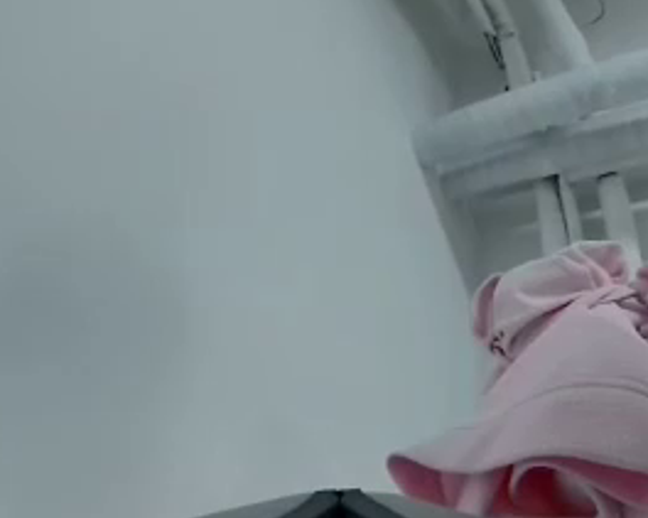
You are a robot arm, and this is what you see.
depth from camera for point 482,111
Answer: 92.5 centimetres.
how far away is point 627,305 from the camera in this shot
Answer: 23.1 centimetres.
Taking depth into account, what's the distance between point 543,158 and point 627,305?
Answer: 92.1 centimetres.
